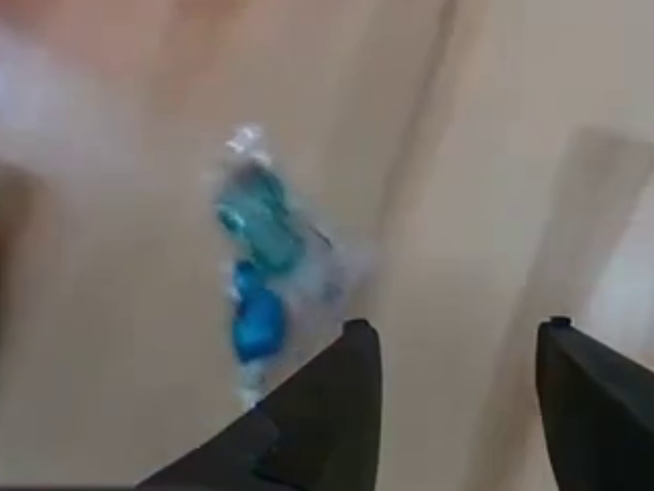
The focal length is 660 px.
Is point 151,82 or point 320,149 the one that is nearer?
point 320,149

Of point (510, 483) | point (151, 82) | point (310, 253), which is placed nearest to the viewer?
point (510, 483)

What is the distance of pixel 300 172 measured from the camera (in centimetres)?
25.3

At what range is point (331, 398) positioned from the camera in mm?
77

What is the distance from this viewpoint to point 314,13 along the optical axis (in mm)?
259

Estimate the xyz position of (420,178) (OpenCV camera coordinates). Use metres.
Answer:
(0.035, -0.025, 0.239)

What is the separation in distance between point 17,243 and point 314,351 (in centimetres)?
13.4

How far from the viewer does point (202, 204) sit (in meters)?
0.262

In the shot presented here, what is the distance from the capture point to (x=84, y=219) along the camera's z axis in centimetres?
27.6

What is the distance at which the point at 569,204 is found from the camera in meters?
0.223

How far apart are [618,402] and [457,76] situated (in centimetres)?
18.7

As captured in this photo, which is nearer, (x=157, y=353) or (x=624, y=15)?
(x=624, y=15)

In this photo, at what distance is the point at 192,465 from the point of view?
6.4cm

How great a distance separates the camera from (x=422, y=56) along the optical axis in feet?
0.801

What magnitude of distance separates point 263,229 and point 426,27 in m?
0.098

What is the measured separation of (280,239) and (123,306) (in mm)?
69

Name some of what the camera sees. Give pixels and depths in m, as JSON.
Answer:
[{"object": "small blue twist-wrapped candy", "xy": [247, 271], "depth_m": 0.247}]

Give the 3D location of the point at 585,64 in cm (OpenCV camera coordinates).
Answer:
(9.3, -6.5, 22.6)
